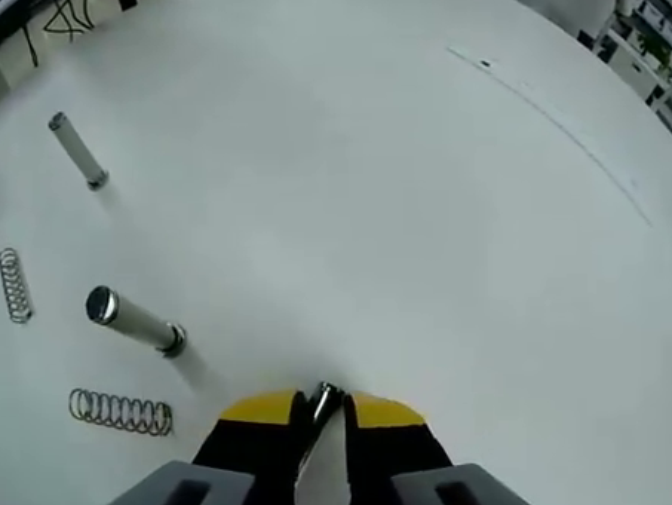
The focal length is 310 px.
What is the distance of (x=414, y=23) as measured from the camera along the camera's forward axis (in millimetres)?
294

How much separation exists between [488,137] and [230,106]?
191mm

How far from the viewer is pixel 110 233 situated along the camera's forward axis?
14.4 centimetres

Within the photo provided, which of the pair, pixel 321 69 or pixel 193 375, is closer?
pixel 193 375

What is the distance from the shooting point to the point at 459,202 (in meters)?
0.18

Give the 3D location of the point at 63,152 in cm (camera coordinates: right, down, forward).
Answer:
(-21.2, -8.1, 16.7)

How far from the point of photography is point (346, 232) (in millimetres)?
159

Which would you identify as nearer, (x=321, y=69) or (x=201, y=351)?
(x=201, y=351)

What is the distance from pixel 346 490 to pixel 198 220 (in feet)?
0.49

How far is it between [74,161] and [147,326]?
12.3 centimetres

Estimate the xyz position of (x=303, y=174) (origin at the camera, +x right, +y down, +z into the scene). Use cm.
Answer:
(-1.8, -4.4, 17.2)

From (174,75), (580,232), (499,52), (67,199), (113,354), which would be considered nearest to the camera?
(113,354)

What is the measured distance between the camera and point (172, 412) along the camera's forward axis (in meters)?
0.11

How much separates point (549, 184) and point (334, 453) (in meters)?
0.23

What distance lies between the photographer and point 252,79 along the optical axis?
21.0cm

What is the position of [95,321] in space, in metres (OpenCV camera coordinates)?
(-0.071, 0.020, 0.071)

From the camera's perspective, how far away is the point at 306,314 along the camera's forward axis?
0.456 feet

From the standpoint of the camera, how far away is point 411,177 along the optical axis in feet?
0.59

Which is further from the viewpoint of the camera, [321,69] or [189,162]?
[321,69]

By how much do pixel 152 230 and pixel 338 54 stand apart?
21.1cm

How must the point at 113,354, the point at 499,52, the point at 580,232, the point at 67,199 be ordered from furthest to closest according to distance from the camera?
the point at 499,52 → the point at 580,232 → the point at 67,199 → the point at 113,354

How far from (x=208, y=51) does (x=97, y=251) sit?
0.681ft

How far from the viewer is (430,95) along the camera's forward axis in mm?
222
